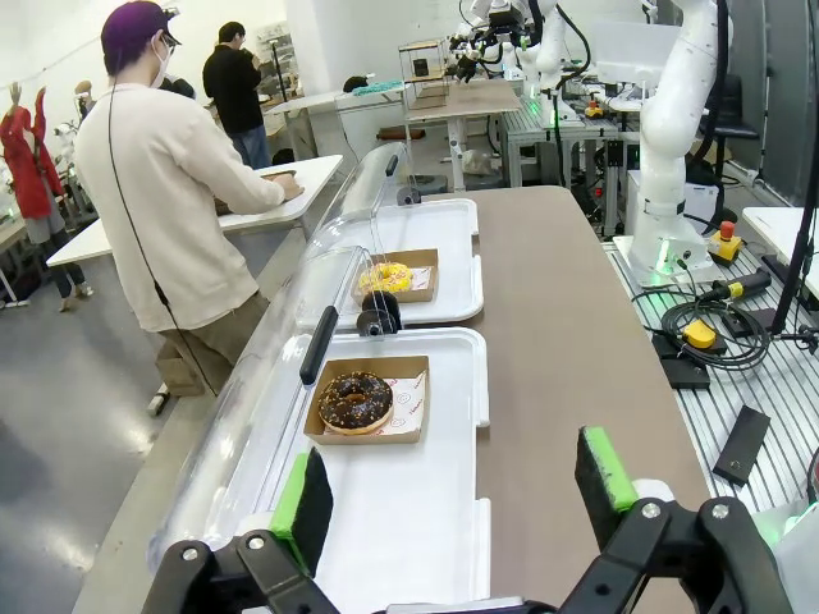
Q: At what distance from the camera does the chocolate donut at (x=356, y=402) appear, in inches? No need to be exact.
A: It's about 22 in away.
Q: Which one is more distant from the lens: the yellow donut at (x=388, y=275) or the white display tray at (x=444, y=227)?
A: The white display tray is further away.
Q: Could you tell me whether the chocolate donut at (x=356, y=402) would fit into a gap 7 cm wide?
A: no
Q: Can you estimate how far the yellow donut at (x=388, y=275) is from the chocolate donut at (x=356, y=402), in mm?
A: They're about 285 mm apart.
